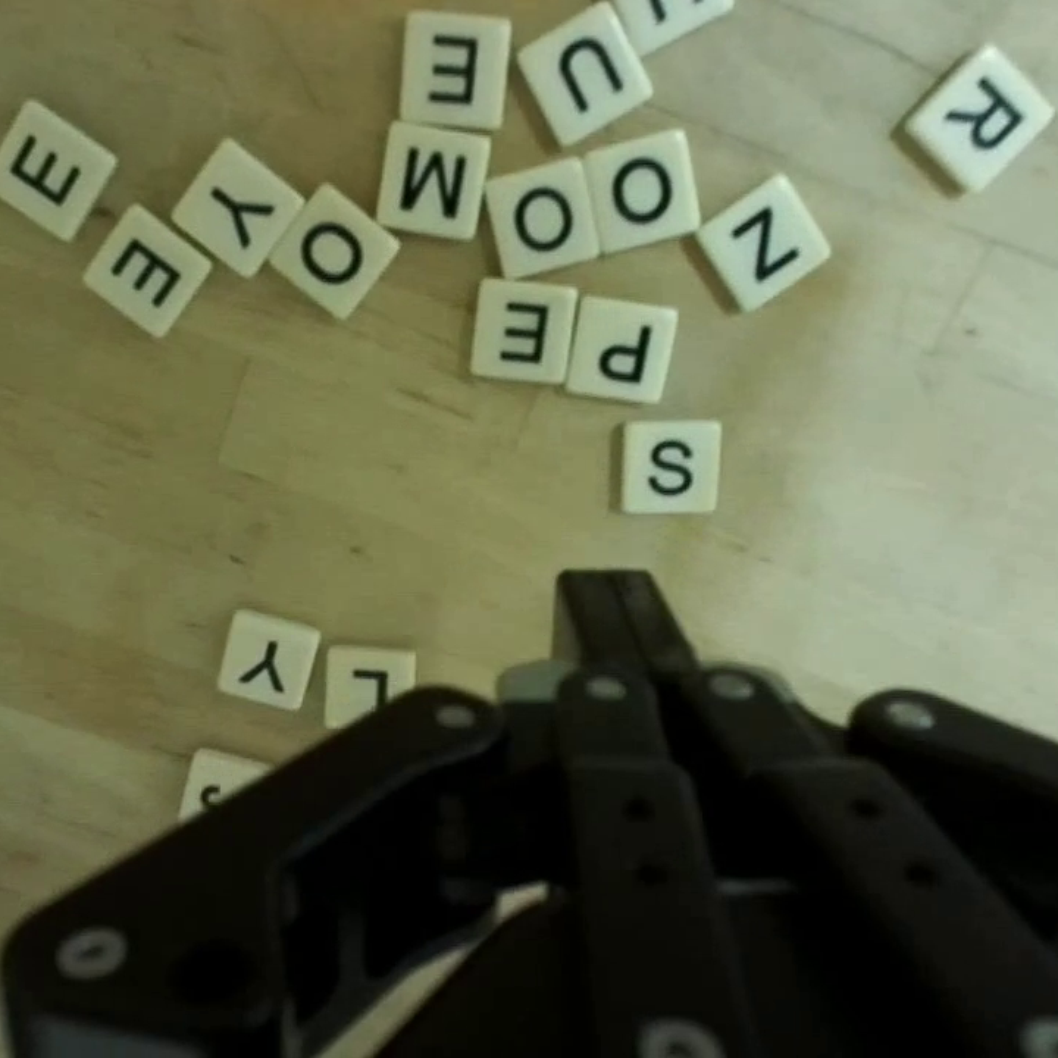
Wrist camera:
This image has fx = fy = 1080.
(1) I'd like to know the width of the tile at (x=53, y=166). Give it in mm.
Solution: Just about 19 mm.
